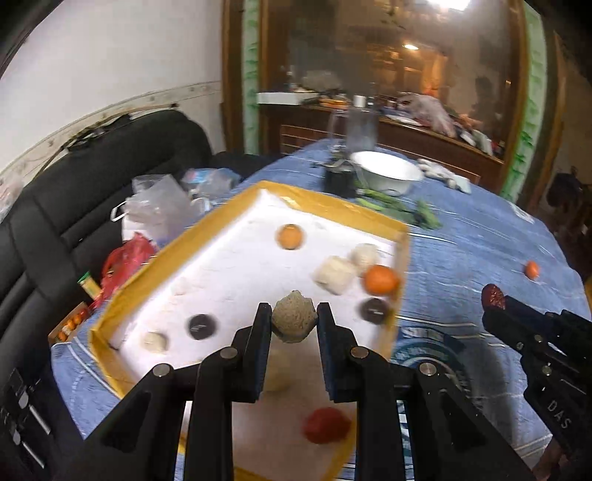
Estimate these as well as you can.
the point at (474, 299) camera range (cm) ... 22.9
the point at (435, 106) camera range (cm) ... 68.5
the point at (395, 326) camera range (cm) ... 16.7
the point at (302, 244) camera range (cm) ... 29.6
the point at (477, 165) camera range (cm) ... 70.0
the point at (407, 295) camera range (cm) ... 24.0
